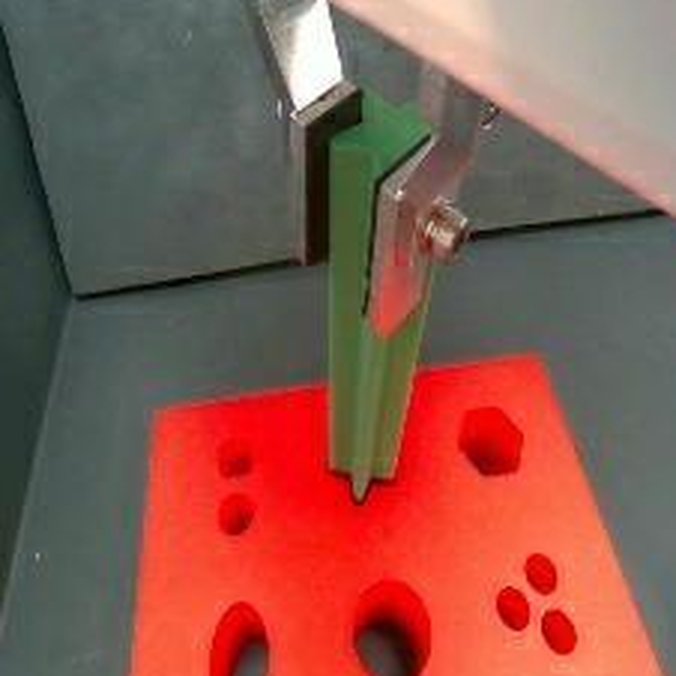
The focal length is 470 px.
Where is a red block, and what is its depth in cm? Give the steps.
Location: (492, 551)
Edges: (145, 551), (611, 551)
Size in the image = 611 - 145 = 466 px
True size ≈ 22.7 cm
Depth = focal length · true size / size in the image = 470 · 22.7 / 466 = 22.9 cm
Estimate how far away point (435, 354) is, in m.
0.347
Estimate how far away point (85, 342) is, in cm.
36.6
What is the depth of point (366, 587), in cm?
22.0
